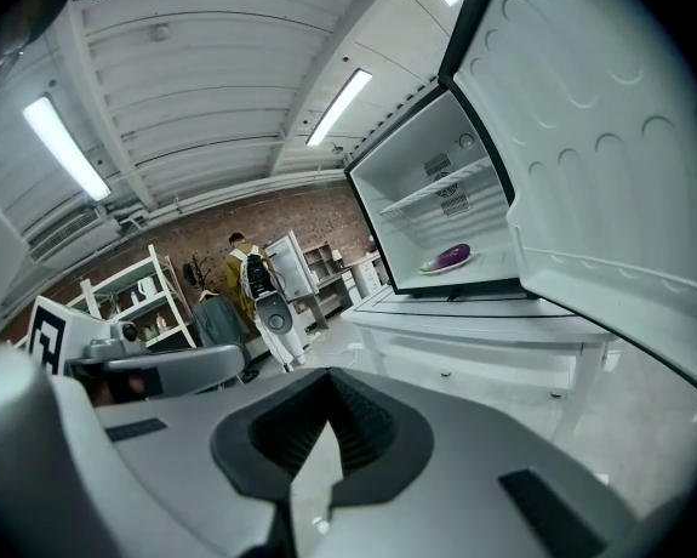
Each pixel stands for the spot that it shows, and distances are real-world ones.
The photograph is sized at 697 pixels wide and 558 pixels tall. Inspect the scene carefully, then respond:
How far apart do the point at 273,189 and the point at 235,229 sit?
0.961m

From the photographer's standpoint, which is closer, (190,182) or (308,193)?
(190,182)

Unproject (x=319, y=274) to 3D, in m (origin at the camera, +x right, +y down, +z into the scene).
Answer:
(-0.532, -0.079, 3.317)

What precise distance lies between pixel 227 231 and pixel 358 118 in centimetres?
283.8

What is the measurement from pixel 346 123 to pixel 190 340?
3.791 meters

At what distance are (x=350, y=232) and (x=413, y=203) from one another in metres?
3.361

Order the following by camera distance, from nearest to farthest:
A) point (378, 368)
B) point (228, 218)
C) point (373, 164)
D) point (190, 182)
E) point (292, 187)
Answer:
point (373, 164)
point (378, 368)
point (190, 182)
point (228, 218)
point (292, 187)

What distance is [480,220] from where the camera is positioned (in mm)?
518

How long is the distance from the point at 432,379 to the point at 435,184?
1233mm

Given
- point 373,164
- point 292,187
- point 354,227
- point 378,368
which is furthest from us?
point 354,227

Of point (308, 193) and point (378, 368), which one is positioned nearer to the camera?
point (378, 368)

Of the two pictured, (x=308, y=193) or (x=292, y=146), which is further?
(x=308, y=193)

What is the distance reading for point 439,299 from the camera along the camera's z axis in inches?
20.70

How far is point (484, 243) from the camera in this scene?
53.5 centimetres

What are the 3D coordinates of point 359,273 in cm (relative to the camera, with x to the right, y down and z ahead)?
(19.4, -9.8, 325.5)

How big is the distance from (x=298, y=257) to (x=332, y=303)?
4.621 feet

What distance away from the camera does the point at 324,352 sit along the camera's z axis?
2.120 meters

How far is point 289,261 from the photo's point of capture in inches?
84.98

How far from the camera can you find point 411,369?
4.326ft

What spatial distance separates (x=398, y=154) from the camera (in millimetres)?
504

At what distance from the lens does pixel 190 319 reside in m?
2.001

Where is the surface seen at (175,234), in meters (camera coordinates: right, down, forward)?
(-2.643, -0.705, 2.091)

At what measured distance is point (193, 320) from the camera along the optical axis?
2.015 m
